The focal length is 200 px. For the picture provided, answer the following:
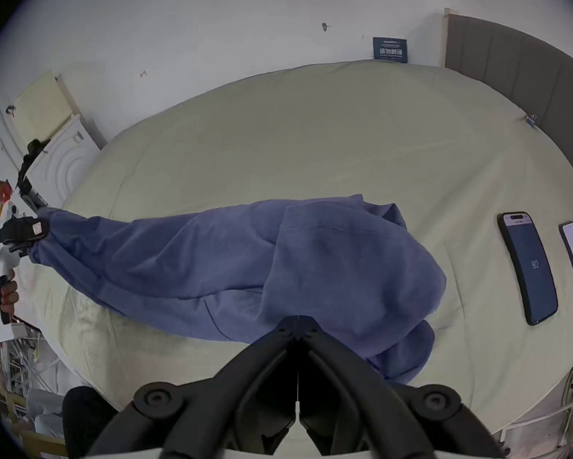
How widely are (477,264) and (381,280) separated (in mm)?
151

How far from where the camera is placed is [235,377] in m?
0.054

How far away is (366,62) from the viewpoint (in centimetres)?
62.3

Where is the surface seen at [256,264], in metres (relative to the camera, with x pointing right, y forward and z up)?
(-0.023, 0.154, -0.027)

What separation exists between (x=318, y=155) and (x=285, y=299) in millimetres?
232

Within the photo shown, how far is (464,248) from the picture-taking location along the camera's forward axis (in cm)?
16.0

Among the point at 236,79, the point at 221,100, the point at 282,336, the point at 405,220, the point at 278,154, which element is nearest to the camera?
the point at 282,336

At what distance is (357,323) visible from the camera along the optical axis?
104 millimetres

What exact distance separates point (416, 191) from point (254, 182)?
0.219 meters

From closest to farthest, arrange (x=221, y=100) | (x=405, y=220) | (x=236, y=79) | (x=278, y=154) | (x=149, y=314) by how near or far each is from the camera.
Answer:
(x=149, y=314), (x=405, y=220), (x=278, y=154), (x=221, y=100), (x=236, y=79)

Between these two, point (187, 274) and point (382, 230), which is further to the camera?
point (187, 274)

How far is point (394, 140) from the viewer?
0.269 metres

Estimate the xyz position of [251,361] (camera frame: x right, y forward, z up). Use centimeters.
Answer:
(-1.4, 6.4, -4.9)

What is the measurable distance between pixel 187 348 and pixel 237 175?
0.810 feet

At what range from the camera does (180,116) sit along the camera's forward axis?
2.050ft

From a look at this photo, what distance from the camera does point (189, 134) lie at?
46.7 cm

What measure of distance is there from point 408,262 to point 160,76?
133.1 cm

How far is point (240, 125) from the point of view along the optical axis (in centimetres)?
40.6

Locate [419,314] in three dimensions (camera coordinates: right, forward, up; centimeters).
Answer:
(7.8, 9.5, -5.1)

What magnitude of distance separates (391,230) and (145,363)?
0.972ft

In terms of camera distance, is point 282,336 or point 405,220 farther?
point 405,220

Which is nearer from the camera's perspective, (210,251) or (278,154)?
(210,251)

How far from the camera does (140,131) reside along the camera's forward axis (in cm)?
74.0
